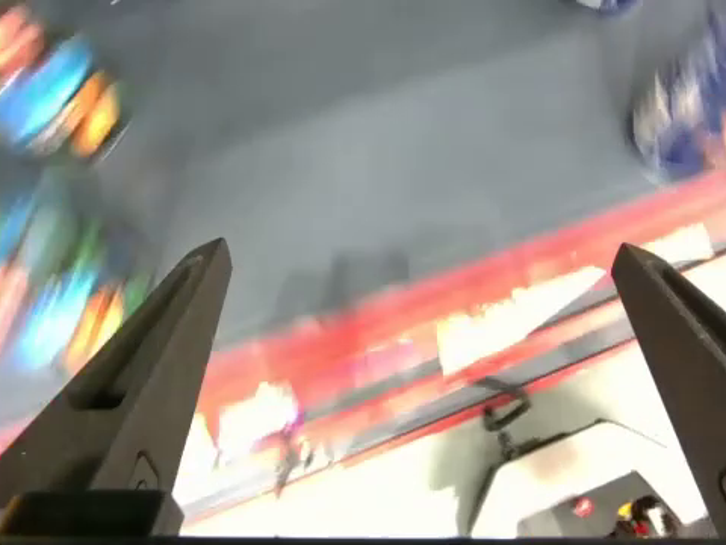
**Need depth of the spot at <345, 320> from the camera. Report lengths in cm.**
28.9 cm.

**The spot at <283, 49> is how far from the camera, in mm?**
373 mm.

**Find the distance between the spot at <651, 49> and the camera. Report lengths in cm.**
34.8 cm.

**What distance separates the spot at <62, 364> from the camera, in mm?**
282 mm.

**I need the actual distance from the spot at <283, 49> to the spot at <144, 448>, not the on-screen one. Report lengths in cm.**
35.0 cm.

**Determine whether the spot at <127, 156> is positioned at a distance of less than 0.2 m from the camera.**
No.

